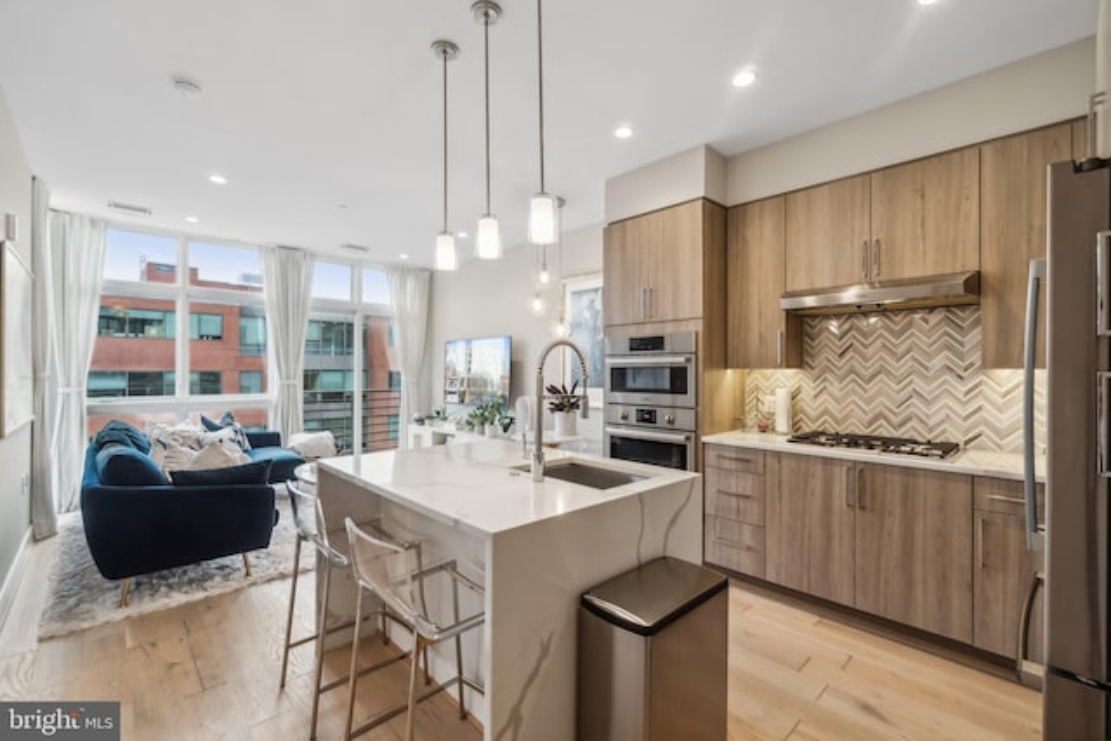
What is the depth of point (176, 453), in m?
3.665
